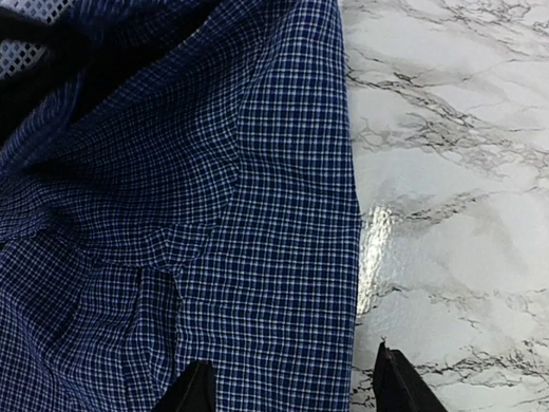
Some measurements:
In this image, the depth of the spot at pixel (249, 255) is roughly 0.21 meters.
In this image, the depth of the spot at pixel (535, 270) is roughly 0.18 meters.
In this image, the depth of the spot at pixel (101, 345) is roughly 0.20 meters.
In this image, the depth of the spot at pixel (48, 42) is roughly 0.13 meters.
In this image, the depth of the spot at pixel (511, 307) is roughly 0.18 meters.
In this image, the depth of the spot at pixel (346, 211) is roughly 0.21 meters.
